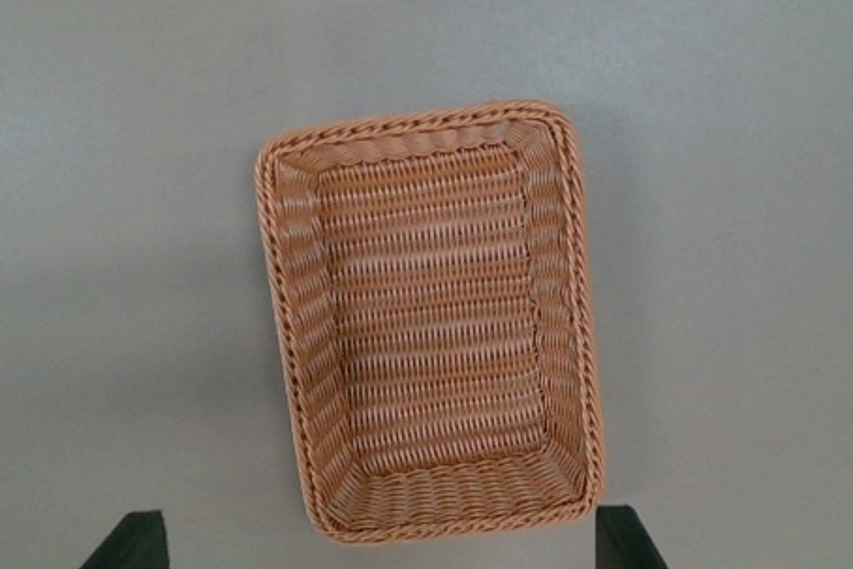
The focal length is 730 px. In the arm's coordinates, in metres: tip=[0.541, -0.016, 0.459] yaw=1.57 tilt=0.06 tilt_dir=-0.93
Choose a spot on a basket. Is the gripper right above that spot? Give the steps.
Basket: pixel (423, 233)
Spot straight below the gripper: (438, 247)
Offset right in the picture ≈ -0.013 m
Offset up in the picture ≈ 0.011 m
Picture right, in the arm's axes = (cos(yaw), sin(yaw)) = (cos(1.57), sin(1.57)) = (0.001, 1.000)
Picture up, in the arm's axes = (-sin(yaw), cos(yaw)) = (-1.000, 0.001)
Move = offset right * picture right + offset up * picture up = -0.013 * (0.001, 1.000) + 0.011 * (-1.000, 0.001) = (-0.011, -0.013) m
Target = tip + move = (0.541, -0.016) + (-0.011, -0.013) = (0.530, -0.029) m
Length of the move = sqrt((-0.011)^2 + (-0.013)^2) = 0.017 m
Lined up (within 0.02 m)? 0.017 < 0.02, so yes
